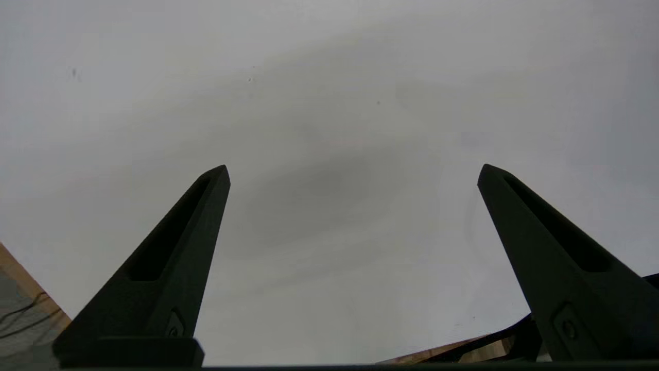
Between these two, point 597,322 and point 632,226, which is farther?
point 632,226

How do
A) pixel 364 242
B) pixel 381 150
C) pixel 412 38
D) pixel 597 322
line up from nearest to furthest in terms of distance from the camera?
pixel 597 322 → pixel 412 38 → pixel 381 150 → pixel 364 242

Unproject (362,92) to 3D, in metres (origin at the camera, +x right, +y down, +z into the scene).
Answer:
(0.020, -0.069, 0.237)

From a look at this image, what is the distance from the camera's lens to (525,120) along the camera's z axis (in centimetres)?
24.8

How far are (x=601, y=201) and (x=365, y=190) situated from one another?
0.663ft

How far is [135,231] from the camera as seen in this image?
0.907 feet

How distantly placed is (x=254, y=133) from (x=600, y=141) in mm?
267

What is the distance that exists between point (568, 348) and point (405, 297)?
0.245 metres

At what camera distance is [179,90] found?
232 mm

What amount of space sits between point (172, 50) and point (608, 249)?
394 mm

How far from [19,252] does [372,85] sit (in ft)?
1.061

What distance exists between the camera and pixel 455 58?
229 millimetres

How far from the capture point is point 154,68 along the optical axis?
225mm

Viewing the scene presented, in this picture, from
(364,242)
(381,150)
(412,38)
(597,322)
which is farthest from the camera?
(364,242)

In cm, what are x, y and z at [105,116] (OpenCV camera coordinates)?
(-16.5, -5.3, 23.7)

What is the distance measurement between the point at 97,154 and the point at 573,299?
0.295 metres

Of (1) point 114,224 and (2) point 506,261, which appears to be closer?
(1) point 114,224

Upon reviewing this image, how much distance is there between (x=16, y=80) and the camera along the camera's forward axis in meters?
0.226

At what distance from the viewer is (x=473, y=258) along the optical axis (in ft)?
0.982

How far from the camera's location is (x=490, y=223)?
0.284m

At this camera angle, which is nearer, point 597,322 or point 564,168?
point 597,322

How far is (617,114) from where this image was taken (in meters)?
0.248

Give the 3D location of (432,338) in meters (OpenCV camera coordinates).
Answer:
(0.101, 0.153, 0.339)
